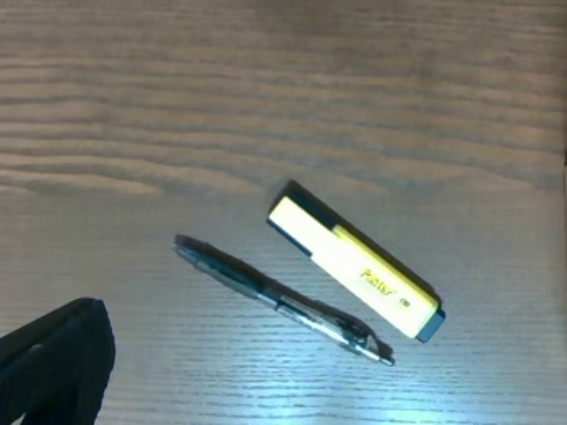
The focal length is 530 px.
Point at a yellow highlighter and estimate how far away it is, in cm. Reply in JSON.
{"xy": [304, 218], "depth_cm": 29.8}
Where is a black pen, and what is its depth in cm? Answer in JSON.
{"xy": [311, 313], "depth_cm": 30.5}
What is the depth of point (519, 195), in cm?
31.7
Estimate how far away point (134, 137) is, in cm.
31.0
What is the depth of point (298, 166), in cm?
31.3
